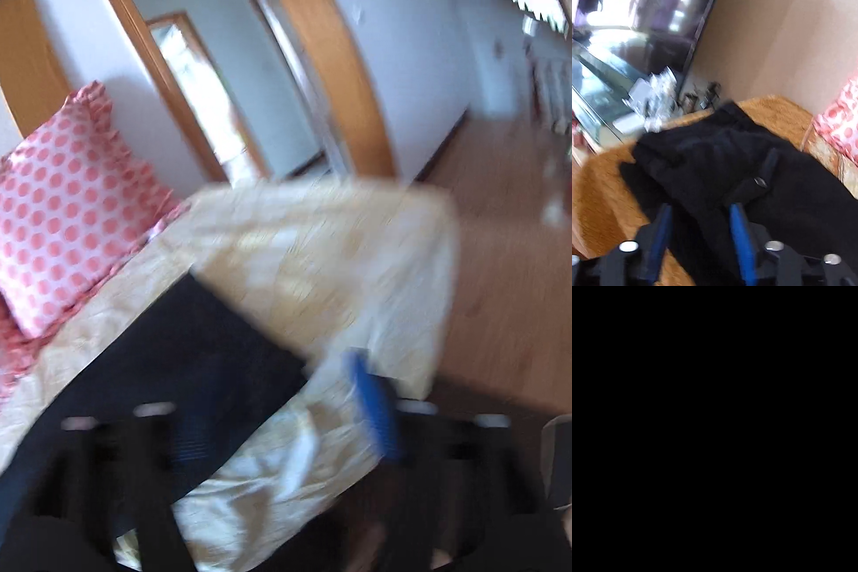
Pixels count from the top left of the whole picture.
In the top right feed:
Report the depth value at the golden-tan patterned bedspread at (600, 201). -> Roughly 0.181 metres.
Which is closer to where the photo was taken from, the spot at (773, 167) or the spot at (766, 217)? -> The spot at (766, 217).
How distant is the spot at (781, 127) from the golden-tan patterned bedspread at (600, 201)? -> Roughly 0.336 metres.
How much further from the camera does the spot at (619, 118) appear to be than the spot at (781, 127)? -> Roughly 0.264 metres.
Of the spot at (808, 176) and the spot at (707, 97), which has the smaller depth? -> The spot at (808, 176).
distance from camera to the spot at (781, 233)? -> Roughly 0.144 metres.
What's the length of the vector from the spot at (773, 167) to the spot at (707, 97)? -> Roughly 0.572 metres.
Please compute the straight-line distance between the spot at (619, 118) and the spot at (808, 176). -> Roughly 0.628 metres.
